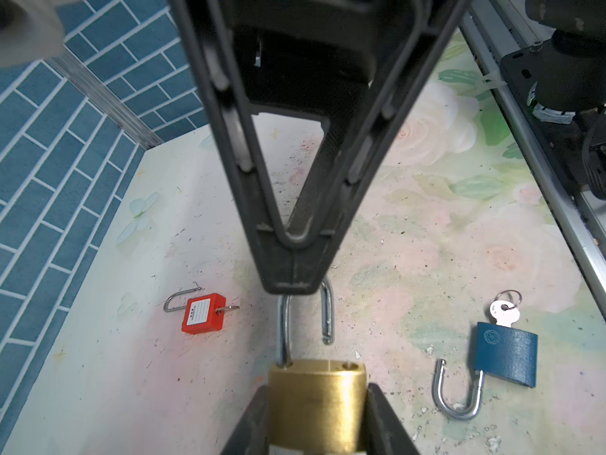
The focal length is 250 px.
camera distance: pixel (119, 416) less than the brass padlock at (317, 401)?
Nope.
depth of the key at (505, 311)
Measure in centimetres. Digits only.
19.0
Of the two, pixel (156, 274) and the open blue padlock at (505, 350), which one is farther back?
pixel (156, 274)
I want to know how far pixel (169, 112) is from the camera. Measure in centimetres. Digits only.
67.4
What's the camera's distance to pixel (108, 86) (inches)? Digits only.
24.8
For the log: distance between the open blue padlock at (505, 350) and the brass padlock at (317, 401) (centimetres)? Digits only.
17.3
